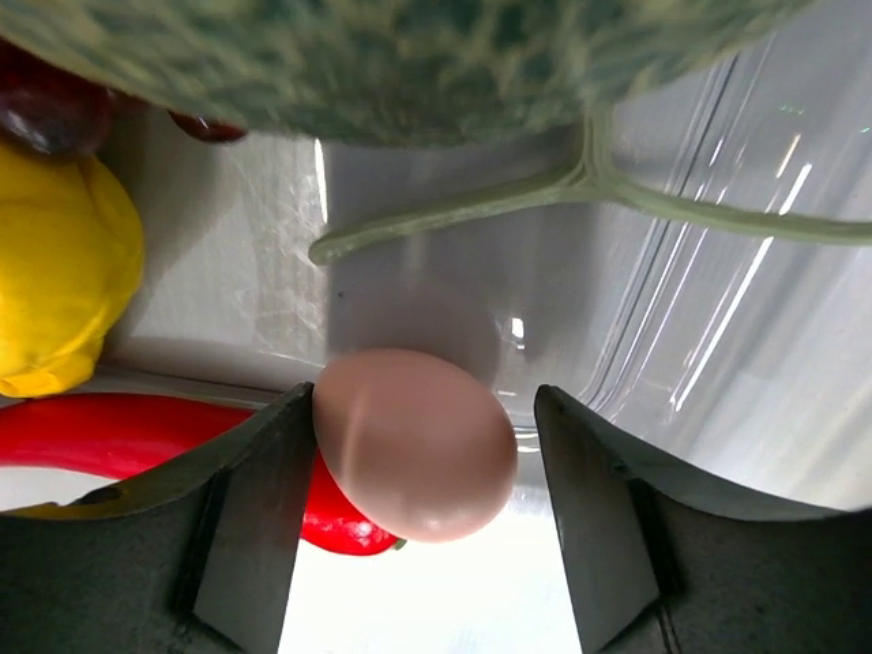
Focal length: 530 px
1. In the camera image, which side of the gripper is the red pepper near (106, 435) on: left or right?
left
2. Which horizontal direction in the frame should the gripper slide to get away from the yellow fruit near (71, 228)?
right
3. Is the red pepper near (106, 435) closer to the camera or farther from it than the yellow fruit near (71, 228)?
farther
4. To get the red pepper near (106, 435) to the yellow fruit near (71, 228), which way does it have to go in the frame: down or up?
up
